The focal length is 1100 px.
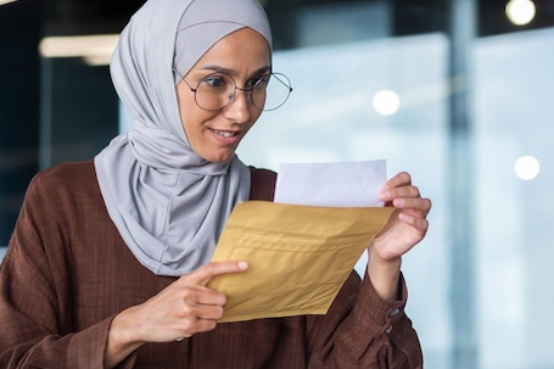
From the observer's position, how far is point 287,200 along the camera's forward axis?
51.9 inches

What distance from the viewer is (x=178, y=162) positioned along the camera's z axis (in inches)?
68.2

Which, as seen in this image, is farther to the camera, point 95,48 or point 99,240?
point 95,48

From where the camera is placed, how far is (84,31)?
459 cm

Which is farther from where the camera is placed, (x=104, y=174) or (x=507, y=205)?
(x=507, y=205)

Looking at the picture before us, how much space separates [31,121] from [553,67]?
2140 millimetres

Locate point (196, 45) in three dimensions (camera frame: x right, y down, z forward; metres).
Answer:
(-0.12, -0.21, 1.67)

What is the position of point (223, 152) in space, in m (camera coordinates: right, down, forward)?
(-0.08, -0.05, 1.69)

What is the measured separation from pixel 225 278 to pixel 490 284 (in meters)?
3.27

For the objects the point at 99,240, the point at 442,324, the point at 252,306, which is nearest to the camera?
the point at 252,306

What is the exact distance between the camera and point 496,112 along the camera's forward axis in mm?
4455

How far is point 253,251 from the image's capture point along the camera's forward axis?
129cm

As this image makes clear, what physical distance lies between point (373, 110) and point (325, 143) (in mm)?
236

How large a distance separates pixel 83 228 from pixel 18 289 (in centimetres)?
15

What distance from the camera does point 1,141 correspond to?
177 inches

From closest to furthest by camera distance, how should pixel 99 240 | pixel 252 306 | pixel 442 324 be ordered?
pixel 252 306, pixel 99 240, pixel 442 324

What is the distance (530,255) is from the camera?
14.5 ft

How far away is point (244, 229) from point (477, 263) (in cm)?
329

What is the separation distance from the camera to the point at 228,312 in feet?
4.53

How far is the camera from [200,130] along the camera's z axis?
1682 mm

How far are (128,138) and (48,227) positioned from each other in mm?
225

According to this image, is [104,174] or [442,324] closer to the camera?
[104,174]

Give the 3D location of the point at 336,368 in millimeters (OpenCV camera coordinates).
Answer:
(91, 280, 1685)
